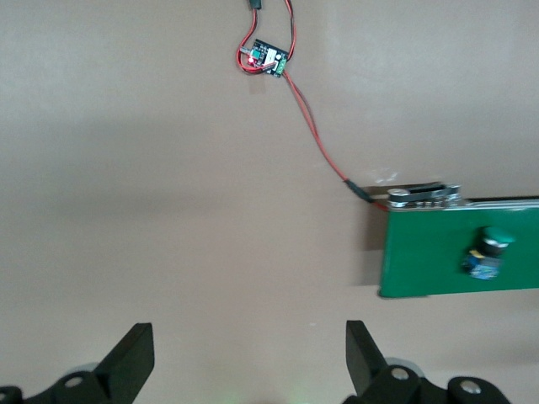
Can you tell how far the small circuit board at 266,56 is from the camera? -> 44.1cm
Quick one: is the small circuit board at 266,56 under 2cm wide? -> Nope
